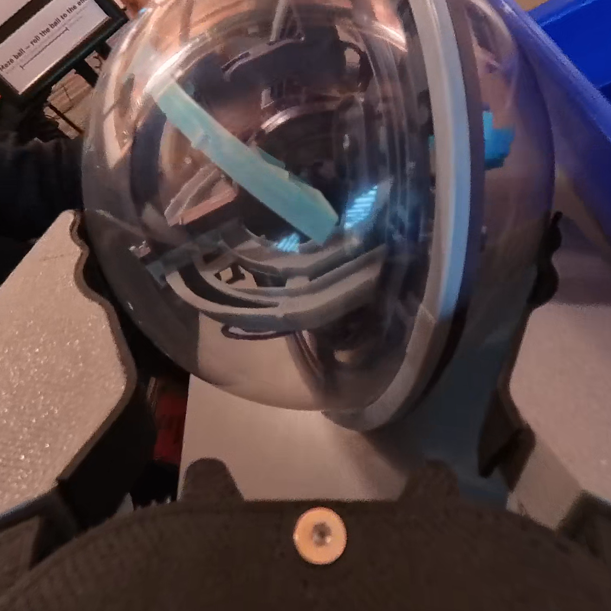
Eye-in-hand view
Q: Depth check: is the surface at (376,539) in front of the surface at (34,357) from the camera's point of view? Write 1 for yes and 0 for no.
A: 1
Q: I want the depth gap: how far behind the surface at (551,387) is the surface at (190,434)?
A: From the viewpoint, the surface at (190,434) is farther than the surface at (551,387) by approximately 171 millimetres.
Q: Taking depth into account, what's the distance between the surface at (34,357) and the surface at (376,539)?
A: The distance separating the surface at (34,357) and the surface at (376,539) is roughly 64 millimetres.
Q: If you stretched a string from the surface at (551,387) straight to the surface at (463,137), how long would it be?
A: Straight-line distance, the surface at (551,387) to the surface at (463,137): 46 millimetres.
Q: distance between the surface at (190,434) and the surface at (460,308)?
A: From the surface at (190,434) to the surface at (460,308) it is 192 millimetres.
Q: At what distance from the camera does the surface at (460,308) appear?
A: The scene depth at the surface at (460,308) is 88 millimetres.
